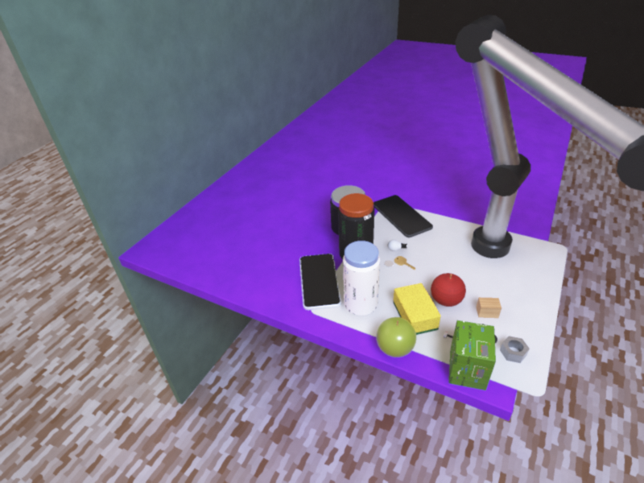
Operator: Find out if the jar at pixel column 361, row 278 is farther than 0.4 meters from the camera
[A] Yes [B] No
Robot: [A]
Operator: Find out if the nut at pixel column 516, row 344 is farther than 1 meter from the camera
[A] No [B] Yes
Robot: [A]
Operator: Find out if the sponge at pixel column 417, row 307 is farther than 0.36 meters from the camera
[A] Yes [B] No
Robot: [A]
